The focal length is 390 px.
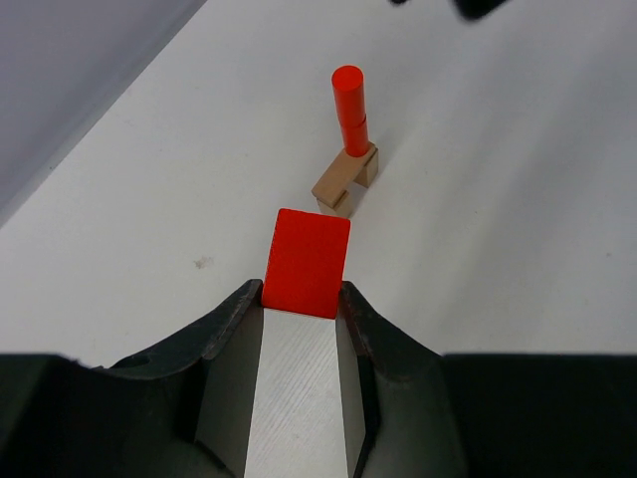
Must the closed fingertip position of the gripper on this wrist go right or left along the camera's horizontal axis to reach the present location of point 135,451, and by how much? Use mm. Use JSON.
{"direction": "left", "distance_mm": 19}

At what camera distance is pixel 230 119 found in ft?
1.616

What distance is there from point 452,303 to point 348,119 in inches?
8.13

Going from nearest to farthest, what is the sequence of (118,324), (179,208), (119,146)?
(118,324) < (179,208) < (119,146)

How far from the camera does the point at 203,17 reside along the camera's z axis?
1.807ft

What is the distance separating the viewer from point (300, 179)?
45.3cm

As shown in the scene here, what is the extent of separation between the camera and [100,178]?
49.7cm

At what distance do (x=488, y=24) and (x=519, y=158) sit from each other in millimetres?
188

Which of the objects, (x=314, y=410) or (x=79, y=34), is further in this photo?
(x=79, y=34)

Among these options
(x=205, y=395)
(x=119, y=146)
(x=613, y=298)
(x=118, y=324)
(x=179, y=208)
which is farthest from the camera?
(x=119, y=146)

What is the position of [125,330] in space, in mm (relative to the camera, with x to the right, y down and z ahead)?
(-211, 95, 431)

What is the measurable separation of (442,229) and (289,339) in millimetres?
197

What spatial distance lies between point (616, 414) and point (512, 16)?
576 mm

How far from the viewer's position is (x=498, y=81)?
0.451m

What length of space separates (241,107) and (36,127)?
0.275 metres

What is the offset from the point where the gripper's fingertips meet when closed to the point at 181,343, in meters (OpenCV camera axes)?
(-0.024, 0.005, -0.064)

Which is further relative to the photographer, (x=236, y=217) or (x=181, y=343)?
(x=236, y=217)

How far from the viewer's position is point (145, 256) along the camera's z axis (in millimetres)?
454

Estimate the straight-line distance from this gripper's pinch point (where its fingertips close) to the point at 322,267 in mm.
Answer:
23

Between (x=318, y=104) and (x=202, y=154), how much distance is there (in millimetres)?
156

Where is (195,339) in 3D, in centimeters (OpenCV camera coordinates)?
(-2.7, 2.1, 8.9)

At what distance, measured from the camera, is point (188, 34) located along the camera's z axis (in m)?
0.545

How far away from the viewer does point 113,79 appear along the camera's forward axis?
1.818ft

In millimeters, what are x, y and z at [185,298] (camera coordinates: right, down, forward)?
(-144, 59, 432)

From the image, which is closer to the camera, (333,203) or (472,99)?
(333,203)

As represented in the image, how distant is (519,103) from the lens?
0.439 m

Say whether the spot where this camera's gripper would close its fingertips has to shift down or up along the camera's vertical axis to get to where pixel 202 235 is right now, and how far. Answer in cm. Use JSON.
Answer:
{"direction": "up", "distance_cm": 2.8}
